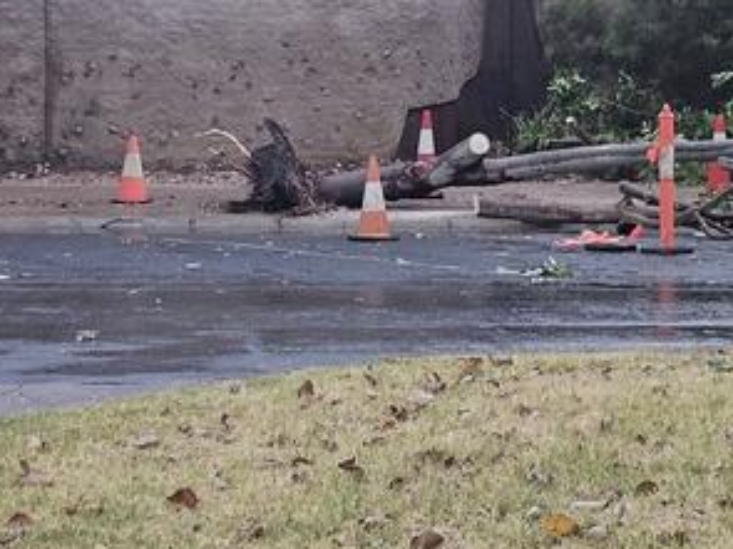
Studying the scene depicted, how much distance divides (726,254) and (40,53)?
35.0 feet

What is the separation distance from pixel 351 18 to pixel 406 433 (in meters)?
15.5

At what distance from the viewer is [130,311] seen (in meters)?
11.4

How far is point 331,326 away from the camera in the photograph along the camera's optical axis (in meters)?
10.7

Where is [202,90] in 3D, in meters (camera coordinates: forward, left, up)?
(22.30, 1.98, 2.23)

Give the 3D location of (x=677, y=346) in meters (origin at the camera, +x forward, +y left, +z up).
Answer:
(9.72, -1.65, -0.39)

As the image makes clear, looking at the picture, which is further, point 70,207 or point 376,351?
point 70,207

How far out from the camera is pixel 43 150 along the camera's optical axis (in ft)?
73.5

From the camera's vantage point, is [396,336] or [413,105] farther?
[413,105]

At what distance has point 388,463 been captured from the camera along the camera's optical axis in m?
6.66

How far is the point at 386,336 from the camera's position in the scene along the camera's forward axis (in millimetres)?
10321

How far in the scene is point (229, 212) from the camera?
58.8 feet

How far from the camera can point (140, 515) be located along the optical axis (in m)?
6.08

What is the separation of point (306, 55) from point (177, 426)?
1516 cm

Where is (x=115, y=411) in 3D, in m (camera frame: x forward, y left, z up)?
(7.86, 1.05, -0.57)

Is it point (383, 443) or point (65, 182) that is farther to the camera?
point (65, 182)

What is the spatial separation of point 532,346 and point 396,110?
12847mm

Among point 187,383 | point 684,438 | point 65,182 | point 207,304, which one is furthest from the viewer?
point 65,182

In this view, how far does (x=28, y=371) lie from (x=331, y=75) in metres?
13.3

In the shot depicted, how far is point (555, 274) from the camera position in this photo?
1301 cm

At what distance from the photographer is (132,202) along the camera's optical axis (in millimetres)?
18785

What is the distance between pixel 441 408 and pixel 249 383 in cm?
124

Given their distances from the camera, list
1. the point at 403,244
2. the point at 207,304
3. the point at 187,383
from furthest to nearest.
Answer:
the point at 403,244, the point at 207,304, the point at 187,383
